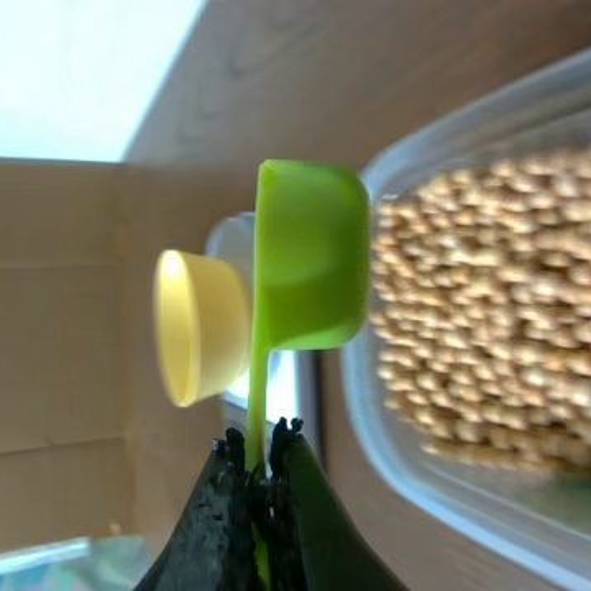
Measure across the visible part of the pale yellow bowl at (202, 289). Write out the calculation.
Physical size ~ 10.0 cm
Opposite edges: (202, 256), (202, 398)
Size in pixels = 398 - 256 = 142 px
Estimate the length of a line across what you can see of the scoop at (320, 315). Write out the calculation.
Physical size ~ 2.3 cm
Opposite edges: (253, 313), (365, 317)
Size in pixels = sqrt((365 - 253)**2 + (317 - 313)**2) = 112 px
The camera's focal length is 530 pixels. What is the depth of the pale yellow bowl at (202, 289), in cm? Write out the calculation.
Depth = focal length * physical size / size in pixels = 530 * 10.0 / 142 = 37.3 cm
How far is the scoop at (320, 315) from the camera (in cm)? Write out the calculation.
Depth = focal length * physical size / size in pixels = 530 * 2.3 / 112 = 10.9 cm
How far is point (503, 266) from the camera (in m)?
0.16
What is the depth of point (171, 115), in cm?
72.9
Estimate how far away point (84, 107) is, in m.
0.85
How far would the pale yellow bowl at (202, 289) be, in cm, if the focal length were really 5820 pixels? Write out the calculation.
Depth = focal length * physical size / size in pixels = 5820 * 10.0 / 142 = 409.9 cm
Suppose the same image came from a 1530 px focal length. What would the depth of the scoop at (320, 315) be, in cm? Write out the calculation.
Depth = focal length * physical size / size in pixels = 1530 * 2.3 / 112 = 31.4 cm
